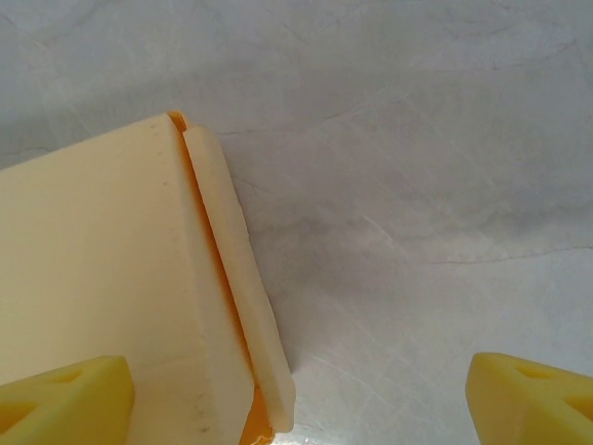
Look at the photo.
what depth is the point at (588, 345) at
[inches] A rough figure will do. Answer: The depth of the point at (588, 345) is 6 inches.
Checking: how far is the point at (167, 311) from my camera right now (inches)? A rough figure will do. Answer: Relative to the camera, the point at (167, 311) sits at a depth of 4 inches.
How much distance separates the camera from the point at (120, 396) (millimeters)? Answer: The camera is separated from the point at (120, 396) by 89 millimeters.
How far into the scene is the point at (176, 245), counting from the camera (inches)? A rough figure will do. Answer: The point at (176, 245) sits 4 inches from the camera.
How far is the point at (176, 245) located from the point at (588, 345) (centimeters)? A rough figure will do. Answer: The Euclidean distance from the point at (176, 245) to the point at (588, 345) measures 16 centimeters.
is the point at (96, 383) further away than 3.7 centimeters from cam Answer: Yes
